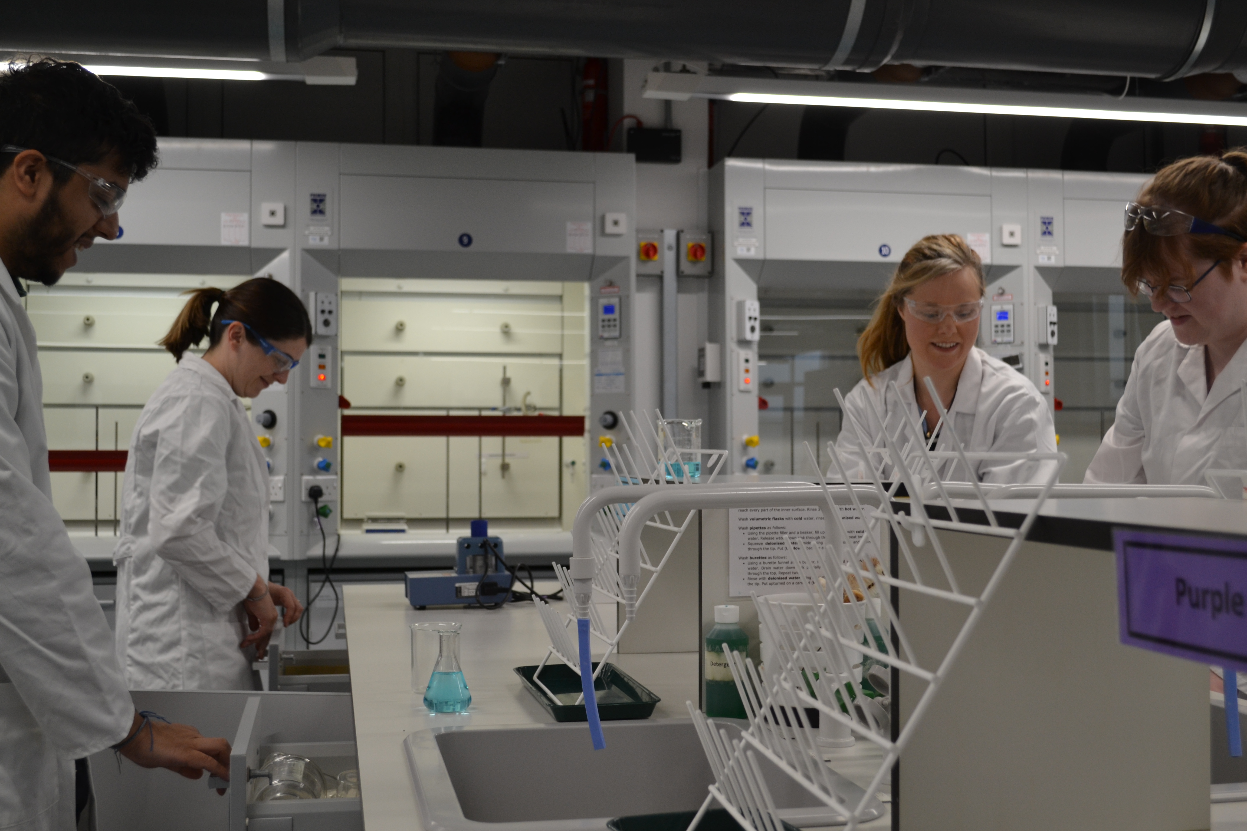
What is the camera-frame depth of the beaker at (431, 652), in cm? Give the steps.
Opposite edges: (421, 622), (421, 695)
Actual size across the view ≈ 10.7 cm
Size in pixels = 695 - 622 = 73 px
Focal length ≈ 1450 px
Distance from the camera = focal length · actual size / size in pixels = 1450 · 10.7 / 73 = 212.5 cm
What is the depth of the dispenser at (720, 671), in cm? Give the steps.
Opposite edges: (727, 604), (724, 717)
Actual size across the view ≈ 14.6 cm
Size in pixels = √((727 - 724)² + (717 - 604)²) = 113 px
Distance from the camera = focal length · actual size / size in pixels = 1450 · 14.6 / 113 = 187.3 cm
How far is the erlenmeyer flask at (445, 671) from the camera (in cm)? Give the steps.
Opposite edges: (447, 630), (447, 712)
Actual size across the view ≈ 10.9 cm
Size in pixels = 712 - 630 = 82 px
Distance from the camera = focal length · actual size / size in pixels = 1450 · 10.9 / 82 = 192.7 cm
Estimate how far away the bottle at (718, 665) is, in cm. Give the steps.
Opposite edges: (727, 604), (724, 717)
Actual size across the view ≈ 14.6 cm
Size in pixels = √((727 - 724)² + (717 - 604)²) = 113 px
Distance from the camera = focal length · actual size / size in pixels = 1450 · 14.6 / 113 = 187.3 cm
